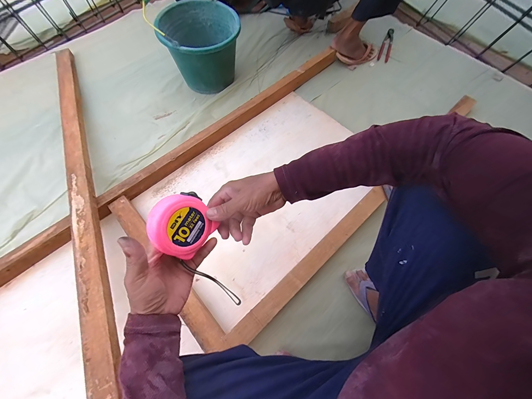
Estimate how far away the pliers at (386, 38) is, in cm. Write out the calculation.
Edges: (394, 29), (384, 62)
Real span parallel to the image plane ≈ 15.6 cm
Apparent span = √((394 − 384)² + (62 − 29)²) = 34 px
Focal length ≈ 230 px
Distance from the camera = focal length × real span ÷ apparent span = 230 × 15.6 ÷ 34 = 105.5 cm
